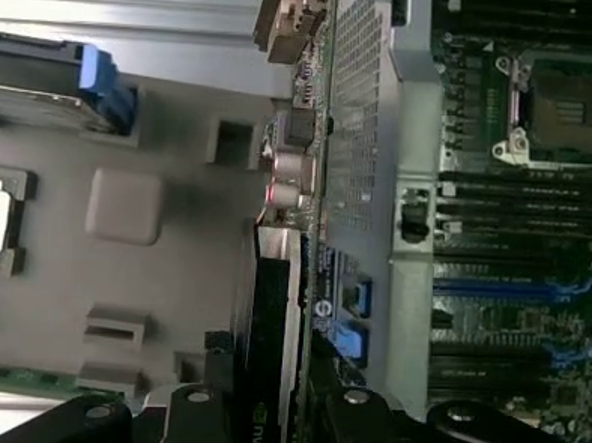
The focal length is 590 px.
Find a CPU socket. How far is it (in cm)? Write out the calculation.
Pixel: (568, 99)
Endpoints: (563, 168), (568, 54)
Apparent size = sqrt((568 - 563)**2 + (168 - 54)**2) = 114 px
Physical size ~ 7.4 cm
Depth = focal length * physical size / apparent size = 590 * 7.4 / 114 = 38.3 cm
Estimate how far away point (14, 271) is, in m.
0.359
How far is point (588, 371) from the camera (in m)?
0.376
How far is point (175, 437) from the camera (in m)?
0.092
